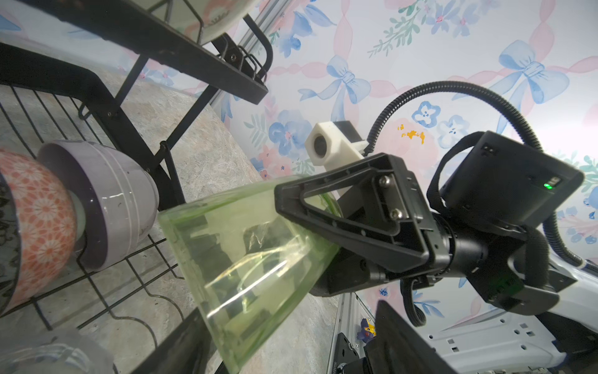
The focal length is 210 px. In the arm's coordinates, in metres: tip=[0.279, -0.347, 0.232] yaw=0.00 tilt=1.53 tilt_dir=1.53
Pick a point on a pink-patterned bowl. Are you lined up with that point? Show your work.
Pink-patterned bowl: at (48, 235)
Where the gripper would land if it went straight down: (277, 323)
Gap right in the image ≈ -0.113 m
Gap up in the image ≈ 0.050 m
Image right, in the arm's axes = (cos(yaw), sin(yaw)) = (cos(0.00), sin(0.00)) = (1.000, 0.000)
Image up, in the arm's axes = (-sin(yaw), cos(yaw)) = (0.000, 1.000)
Move = gap right × image right + gap up × image up = -0.113 × (1.000, 0.000) + 0.050 × (0.000, 1.000) = (-0.113, 0.050) m
Target = tip + move = (0.279, -0.347) + (-0.113, 0.050) = (0.166, -0.297) m
Length of the move = √((-0.113)² + 0.050²) = 0.124 m
Lined up (within 0.02 m)? 0.124 ≥ 0.02, so no
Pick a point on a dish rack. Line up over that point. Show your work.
Dish rack: at (233, 72)
Where the gripper would land if it went straight down: (277, 323)
Gap right in the image ≈ -0.092 m
Gap up in the image ≈ 0.121 m
Image right, in the arm's axes = (cos(yaw), sin(yaw)) = (cos(0.00), sin(0.00)) = (1.000, 0.000)
Image up, in the arm's axes = (-sin(yaw), cos(yaw)) = (0.000, 1.000)
Move = gap right × image right + gap up × image up = -0.092 × (1.000, 0.000) + 0.121 × (0.000, 1.000) = (-0.092, 0.121) m
Target = tip + move = (0.279, -0.347) + (-0.092, 0.121) = (0.187, -0.226) m
Length of the move = √((-0.092)² + 0.121²) = 0.152 m
Lined up already (within 0.02 m)? 0.152 ≥ 0.02, so no
